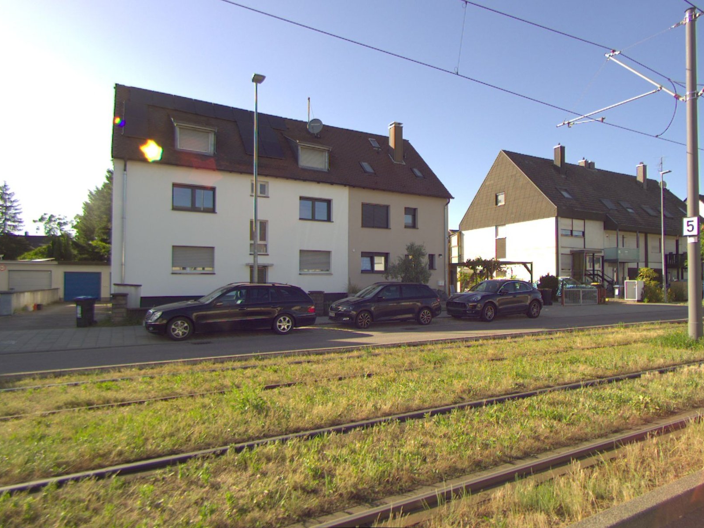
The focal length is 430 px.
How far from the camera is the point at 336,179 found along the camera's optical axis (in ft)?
79.6

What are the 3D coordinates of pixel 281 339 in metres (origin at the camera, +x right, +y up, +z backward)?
(-1.74, -1.81, -10.82)

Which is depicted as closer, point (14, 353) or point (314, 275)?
point (14, 353)

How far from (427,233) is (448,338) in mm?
17687

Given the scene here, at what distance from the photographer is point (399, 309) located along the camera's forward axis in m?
15.1

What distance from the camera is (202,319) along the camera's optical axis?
1205 cm

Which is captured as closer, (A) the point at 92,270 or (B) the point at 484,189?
(A) the point at 92,270

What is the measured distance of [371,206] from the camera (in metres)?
25.8

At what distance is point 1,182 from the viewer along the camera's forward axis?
238 feet

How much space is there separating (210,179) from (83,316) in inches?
372

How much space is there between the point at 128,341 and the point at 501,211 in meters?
33.0

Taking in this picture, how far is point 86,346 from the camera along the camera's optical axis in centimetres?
1051

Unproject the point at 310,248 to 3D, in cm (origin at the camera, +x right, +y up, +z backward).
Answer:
(-226, 83, -2406)

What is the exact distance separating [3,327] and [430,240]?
831 inches

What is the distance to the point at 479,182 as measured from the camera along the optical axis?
40.2 metres

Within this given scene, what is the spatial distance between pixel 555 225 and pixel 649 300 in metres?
8.75

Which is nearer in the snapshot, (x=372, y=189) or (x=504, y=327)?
(x=504, y=327)

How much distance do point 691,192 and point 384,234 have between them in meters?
46.7

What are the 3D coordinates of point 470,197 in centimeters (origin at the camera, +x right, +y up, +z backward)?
(1146, 612, -4129)

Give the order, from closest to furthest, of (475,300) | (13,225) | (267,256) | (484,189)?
(475,300) < (267,256) < (484,189) < (13,225)

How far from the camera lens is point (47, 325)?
1340 centimetres

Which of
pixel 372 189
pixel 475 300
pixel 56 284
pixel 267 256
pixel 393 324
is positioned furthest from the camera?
pixel 56 284

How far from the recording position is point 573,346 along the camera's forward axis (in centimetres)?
851
